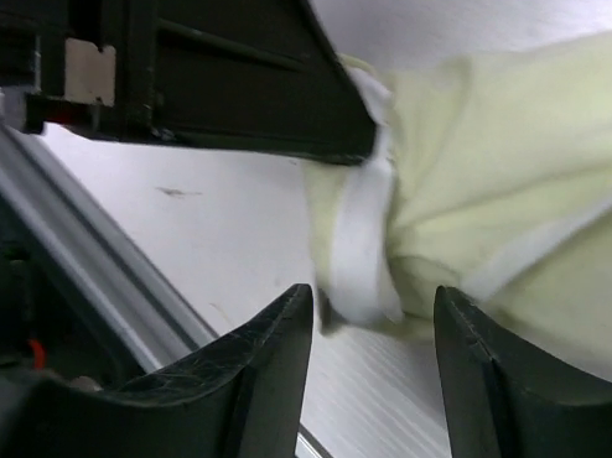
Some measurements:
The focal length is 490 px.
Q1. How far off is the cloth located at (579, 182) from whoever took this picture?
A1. 13.6 centimeters

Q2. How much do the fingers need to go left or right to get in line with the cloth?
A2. right: 6.0 centimeters

